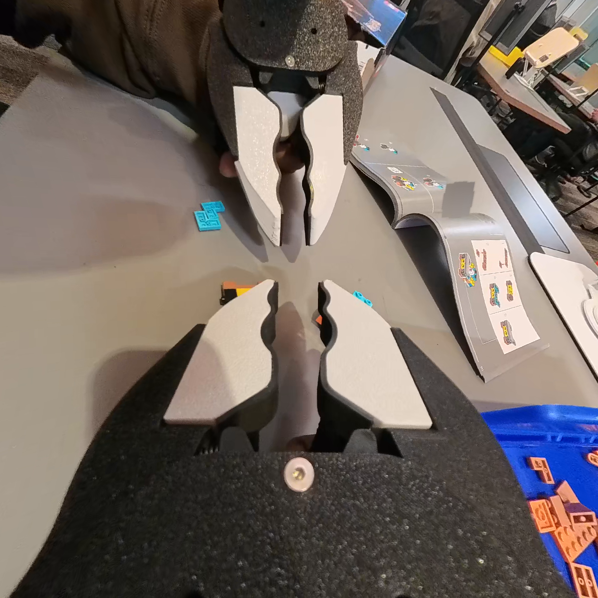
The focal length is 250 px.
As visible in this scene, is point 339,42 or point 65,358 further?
point 339,42

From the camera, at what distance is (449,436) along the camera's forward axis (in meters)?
0.061

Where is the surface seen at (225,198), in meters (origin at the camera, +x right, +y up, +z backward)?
(-0.061, 0.085, -0.211)

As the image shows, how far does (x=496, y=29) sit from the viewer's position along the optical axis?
1.425 meters

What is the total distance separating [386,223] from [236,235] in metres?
0.167

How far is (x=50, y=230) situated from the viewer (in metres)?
0.151

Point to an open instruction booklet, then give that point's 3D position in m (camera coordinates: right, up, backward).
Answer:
[485, 275], at (0.188, 0.024, -0.252)

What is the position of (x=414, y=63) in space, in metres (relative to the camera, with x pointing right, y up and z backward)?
(0.811, 1.659, -1.764)

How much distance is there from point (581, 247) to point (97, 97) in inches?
27.67

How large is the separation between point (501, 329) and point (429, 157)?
289 millimetres

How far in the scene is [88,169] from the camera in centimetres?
17.8

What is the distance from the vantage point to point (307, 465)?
0.170 ft

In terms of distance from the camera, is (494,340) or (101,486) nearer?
(101,486)

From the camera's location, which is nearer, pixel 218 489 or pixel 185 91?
pixel 218 489

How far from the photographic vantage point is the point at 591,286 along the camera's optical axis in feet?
1.166

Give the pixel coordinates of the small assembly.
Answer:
[234,291]

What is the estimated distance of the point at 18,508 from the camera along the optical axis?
99 mm

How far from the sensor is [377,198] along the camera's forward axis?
0.290 meters

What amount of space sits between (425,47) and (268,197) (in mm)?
2387
